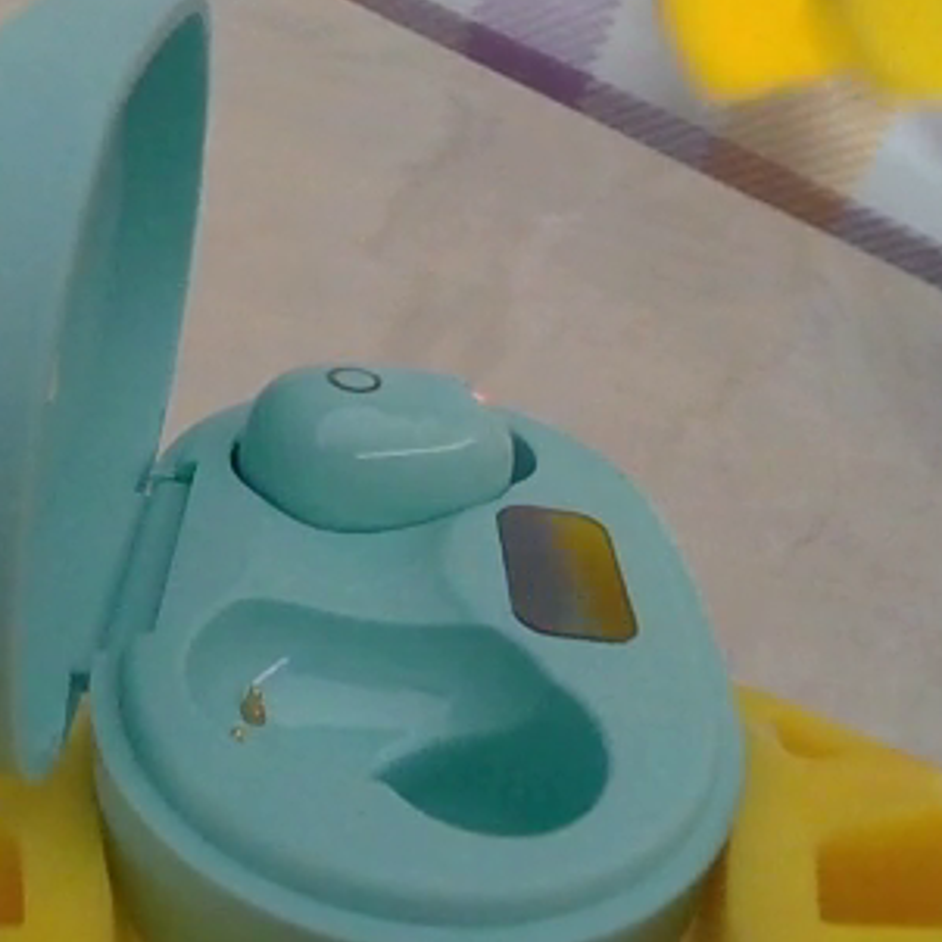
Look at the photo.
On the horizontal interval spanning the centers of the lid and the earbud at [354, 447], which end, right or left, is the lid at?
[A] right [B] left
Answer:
B
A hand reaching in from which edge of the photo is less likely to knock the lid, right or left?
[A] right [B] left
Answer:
A
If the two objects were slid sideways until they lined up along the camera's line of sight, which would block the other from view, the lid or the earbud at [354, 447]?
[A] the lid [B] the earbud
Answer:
A
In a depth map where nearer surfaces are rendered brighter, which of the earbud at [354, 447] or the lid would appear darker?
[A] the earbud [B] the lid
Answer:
A
